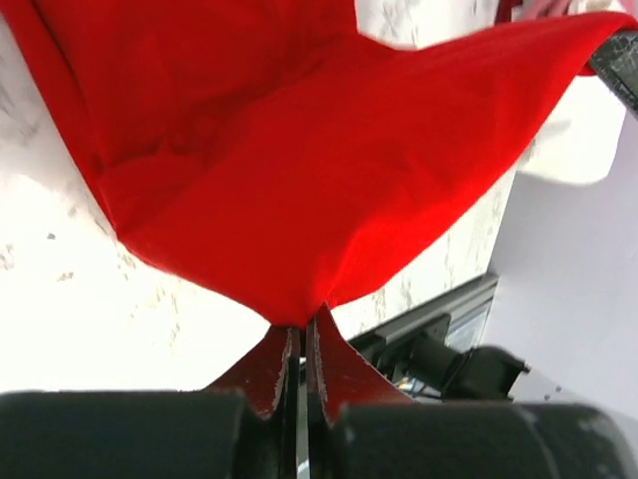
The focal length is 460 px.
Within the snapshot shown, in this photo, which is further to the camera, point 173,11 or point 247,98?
point 247,98

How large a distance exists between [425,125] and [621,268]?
2.262 feet

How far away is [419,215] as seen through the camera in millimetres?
179

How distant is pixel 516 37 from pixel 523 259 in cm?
67.5

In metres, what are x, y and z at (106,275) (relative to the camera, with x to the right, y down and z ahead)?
(-0.124, 0.021, 0.260)

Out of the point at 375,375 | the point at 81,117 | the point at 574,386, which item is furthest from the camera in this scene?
the point at 574,386

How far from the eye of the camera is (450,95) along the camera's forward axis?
19.8 centimetres

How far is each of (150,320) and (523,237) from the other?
2.289 ft

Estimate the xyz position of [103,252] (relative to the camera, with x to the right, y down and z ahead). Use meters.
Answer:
(-0.122, 0.007, 0.254)

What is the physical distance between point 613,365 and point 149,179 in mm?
820

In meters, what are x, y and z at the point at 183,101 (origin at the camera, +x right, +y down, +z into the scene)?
(-0.074, -0.075, 0.246)

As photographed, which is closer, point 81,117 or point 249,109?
point 81,117

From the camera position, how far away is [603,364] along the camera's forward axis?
0.77m

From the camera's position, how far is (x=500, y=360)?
54.9 cm

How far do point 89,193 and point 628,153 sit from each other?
2.431ft

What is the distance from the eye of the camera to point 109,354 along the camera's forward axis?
10.96 inches

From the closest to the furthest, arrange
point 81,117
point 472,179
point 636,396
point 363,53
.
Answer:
point 472,179, point 81,117, point 363,53, point 636,396

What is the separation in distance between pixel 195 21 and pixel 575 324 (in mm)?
788

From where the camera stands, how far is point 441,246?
2.004 feet

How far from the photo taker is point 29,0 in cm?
18.4

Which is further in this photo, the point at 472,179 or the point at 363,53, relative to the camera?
the point at 363,53

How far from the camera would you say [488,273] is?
2.792ft

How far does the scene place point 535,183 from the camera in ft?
2.54
